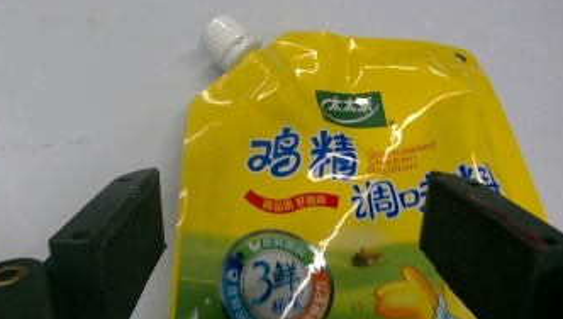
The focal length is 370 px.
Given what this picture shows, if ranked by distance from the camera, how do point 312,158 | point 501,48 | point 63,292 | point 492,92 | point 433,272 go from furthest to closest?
point 501,48 > point 492,92 > point 312,158 > point 433,272 > point 63,292

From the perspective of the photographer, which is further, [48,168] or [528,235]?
[48,168]

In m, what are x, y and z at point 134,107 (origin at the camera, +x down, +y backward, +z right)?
(-0.025, -0.173, -0.071)

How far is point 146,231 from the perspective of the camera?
8.4 cm

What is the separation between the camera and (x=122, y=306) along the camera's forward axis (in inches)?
2.82

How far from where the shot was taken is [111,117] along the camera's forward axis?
0.169 meters

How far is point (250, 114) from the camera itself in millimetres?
162

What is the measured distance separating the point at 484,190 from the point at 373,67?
4.51 inches

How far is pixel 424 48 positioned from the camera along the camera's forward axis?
20.3 centimetres

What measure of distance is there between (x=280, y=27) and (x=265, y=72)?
48 mm

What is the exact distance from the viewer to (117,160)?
16.1cm

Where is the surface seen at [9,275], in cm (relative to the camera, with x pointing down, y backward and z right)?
(2.0, -5.8, -4.6)

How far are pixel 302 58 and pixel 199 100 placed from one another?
5.6 cm

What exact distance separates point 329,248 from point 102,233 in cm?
9.7

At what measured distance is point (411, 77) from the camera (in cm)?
18.9

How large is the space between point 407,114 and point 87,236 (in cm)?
15.3

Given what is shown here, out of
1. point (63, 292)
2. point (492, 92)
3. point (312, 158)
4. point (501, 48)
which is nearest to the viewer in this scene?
point (63, 292)

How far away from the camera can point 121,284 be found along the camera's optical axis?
7.0 cm

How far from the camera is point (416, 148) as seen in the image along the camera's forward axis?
17.0cm

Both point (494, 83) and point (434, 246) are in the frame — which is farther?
point (494, 83)

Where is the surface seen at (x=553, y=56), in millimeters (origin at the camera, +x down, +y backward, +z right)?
(-57, -215, 150)

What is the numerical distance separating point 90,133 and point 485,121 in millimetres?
185
